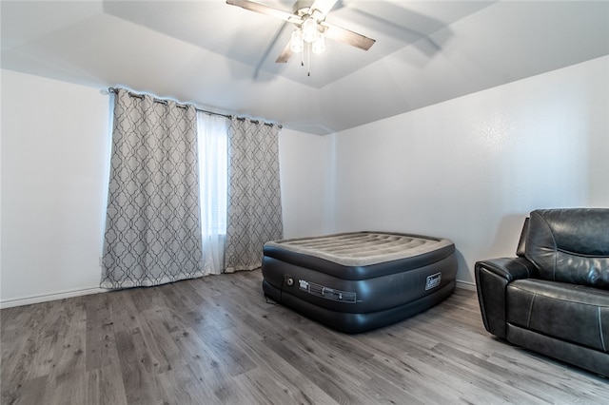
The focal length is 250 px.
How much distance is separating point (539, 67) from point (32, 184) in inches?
210

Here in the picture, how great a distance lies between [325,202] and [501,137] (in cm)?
299

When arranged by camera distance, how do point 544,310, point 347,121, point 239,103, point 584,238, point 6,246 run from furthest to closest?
1. point 347,121
2. point 239,103
3. point 6,246
4. point 584,238
5. point 544,310

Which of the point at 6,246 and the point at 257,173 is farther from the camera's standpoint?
the point at 257,173

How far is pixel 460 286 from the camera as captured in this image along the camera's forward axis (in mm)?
3162

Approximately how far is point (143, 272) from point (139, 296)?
37 centimetres

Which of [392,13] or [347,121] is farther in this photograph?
[347,121]

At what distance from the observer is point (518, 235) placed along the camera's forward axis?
2770 mm

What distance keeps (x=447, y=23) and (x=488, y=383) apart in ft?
9.40

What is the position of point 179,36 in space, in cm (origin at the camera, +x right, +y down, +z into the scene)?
(-125, -166, 255)

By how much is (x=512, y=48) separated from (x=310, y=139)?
316 centimetres

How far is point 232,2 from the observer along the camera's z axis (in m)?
1.65

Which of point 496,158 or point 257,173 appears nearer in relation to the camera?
point 496,158

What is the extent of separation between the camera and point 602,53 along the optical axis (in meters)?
2.31

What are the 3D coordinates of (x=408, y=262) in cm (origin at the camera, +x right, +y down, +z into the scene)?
(92, 53, 225)

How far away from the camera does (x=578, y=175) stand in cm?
245

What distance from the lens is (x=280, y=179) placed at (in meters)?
4.52

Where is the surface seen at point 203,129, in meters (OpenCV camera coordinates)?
(-1.50, -1.08, 3.78)

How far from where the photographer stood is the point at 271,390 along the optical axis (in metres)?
1.40

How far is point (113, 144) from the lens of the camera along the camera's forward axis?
9.71 ft

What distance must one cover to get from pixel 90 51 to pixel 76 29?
230 millimetres

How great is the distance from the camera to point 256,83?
3367 millimetres

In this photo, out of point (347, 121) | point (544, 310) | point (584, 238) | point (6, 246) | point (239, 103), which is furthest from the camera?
point (347, 121)
